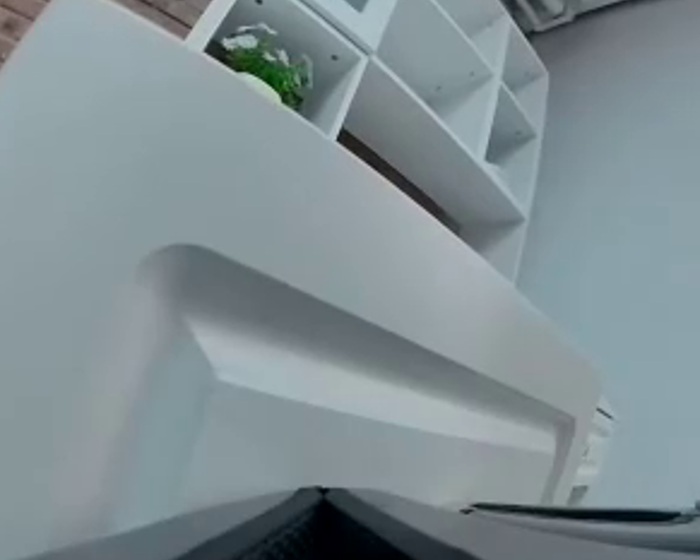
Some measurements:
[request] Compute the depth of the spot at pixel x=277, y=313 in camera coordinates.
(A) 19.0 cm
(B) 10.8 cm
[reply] B
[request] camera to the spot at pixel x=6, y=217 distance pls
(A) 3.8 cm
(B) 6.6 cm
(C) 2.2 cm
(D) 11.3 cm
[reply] B
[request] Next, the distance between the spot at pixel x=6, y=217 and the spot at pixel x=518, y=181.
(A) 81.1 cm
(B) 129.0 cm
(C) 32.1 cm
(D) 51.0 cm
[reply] B
